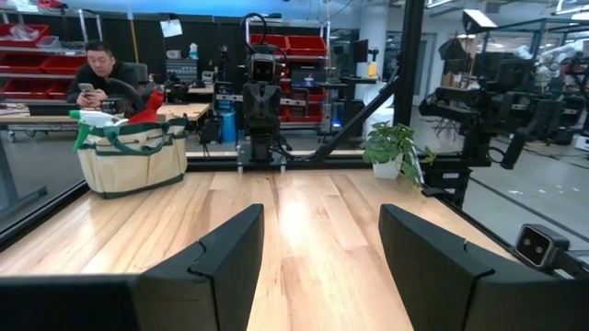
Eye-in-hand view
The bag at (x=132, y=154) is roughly 5.3 inches across.
